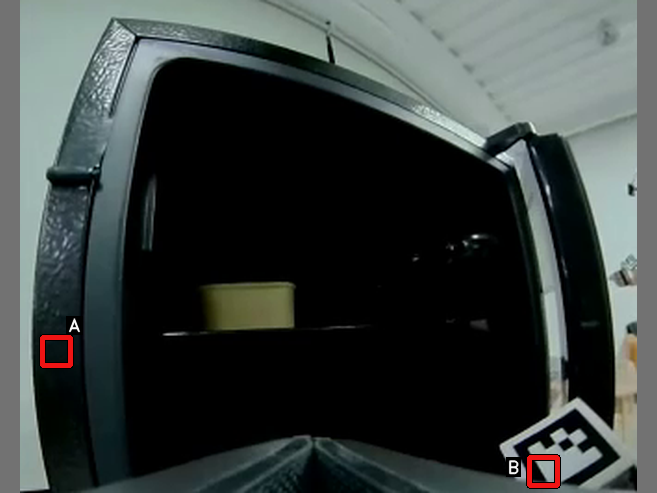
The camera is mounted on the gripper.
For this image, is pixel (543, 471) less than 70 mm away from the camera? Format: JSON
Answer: {"result": false}
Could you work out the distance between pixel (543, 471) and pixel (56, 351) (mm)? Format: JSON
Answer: {"result_mm": 249}
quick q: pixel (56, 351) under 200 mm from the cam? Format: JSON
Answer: {"result": true}
